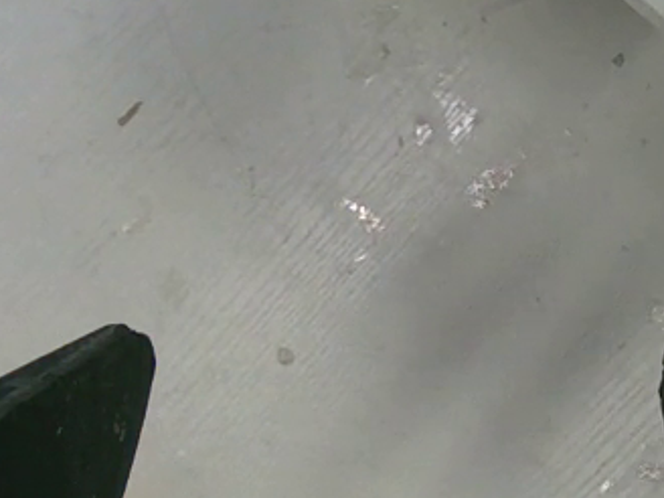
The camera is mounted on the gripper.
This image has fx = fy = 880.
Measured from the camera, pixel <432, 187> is 32.6 cm away.
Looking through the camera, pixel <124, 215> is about 34.7 cm away.
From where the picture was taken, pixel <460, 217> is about 32.5 cm away.
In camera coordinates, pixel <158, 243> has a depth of 34.5 cm.
